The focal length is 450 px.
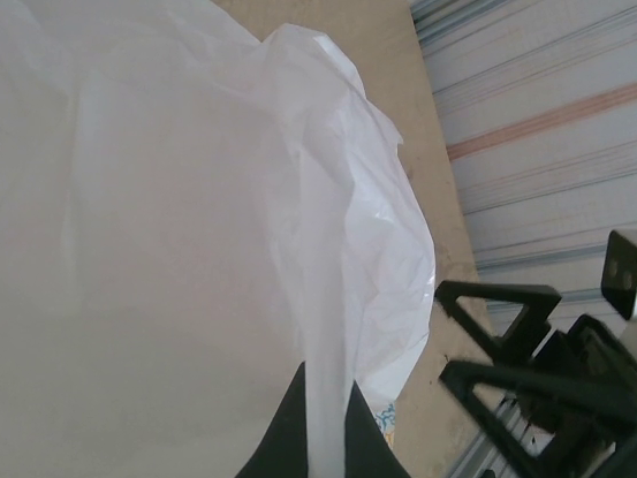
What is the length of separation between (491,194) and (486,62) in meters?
0.231

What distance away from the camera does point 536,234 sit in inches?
30.38

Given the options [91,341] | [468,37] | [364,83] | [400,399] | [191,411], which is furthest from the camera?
[468,37]

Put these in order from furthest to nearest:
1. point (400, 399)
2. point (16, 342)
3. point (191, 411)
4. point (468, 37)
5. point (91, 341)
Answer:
point (468, 37), point (400, 399), point (191, 411), point (91, 341), point (16, 342)

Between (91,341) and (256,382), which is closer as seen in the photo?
(91,341)

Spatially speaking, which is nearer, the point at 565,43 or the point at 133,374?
the point at 133,374

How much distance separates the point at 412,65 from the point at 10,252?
0.667 m

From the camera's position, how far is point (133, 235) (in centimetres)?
31.8

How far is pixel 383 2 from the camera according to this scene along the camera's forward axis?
707mm

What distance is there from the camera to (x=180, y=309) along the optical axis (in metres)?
0.333

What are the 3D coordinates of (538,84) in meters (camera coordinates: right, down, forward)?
(0.365, -0.256, 0.732)

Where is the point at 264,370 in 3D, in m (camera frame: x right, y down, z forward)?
(-0.045, 0.109, 0.377)

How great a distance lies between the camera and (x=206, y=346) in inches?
13.53

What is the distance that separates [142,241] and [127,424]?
0.401 ft

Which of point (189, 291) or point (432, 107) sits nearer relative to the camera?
point (189, 291)

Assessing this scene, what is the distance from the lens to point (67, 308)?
0.905ft

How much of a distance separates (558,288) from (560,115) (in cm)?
28.8

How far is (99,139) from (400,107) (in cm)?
48.2

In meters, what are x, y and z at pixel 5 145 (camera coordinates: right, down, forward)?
(-0.189, -0.056, 0.265)

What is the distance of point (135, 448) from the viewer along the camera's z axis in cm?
29.1

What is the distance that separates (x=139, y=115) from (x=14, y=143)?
93 millimetres

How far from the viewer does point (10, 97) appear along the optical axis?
27.1cm

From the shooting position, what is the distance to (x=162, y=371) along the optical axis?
31.4 centimetres
